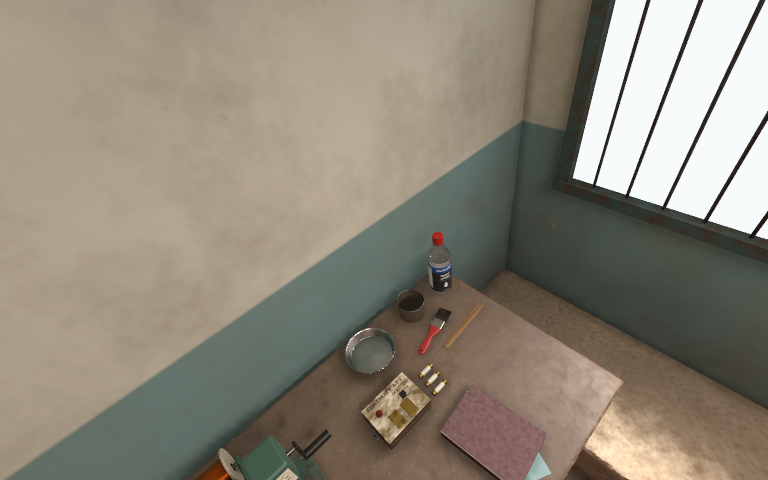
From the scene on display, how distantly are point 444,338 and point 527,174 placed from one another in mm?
810

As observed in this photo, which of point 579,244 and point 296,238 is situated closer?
point 296,238

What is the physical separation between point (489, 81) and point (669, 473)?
1417mm

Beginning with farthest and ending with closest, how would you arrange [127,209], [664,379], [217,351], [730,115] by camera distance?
1. [664,379]
2. [730,115]
3. [217,351]
4. [127,209]

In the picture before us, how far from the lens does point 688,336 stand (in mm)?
1336

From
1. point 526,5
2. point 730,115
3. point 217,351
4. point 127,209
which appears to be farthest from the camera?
point 526,5

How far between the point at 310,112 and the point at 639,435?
1.532 meters

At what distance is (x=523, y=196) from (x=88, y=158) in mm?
1475

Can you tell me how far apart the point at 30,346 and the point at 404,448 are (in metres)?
0.782

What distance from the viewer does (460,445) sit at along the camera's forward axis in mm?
843

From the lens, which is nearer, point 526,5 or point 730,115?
point 730,115

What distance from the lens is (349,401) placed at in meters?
0.989

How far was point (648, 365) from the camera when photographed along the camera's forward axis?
143.6cm

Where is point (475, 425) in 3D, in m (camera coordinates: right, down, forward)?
(0.225, 0.456, 0.870)

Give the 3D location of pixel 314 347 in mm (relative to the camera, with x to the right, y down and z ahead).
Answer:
(-216, 334, 1097)

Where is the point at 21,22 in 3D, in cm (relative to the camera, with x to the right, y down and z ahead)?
(-44.6, -26.8, 43.5)

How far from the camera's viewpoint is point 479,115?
1161mm

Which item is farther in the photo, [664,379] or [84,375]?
[664,379]

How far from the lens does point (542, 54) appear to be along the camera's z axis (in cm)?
117.4

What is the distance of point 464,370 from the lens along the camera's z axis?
1.005 metres

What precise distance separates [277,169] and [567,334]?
1458mm

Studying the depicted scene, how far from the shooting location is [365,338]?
1117 mm

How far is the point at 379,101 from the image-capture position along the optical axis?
859 millimetres
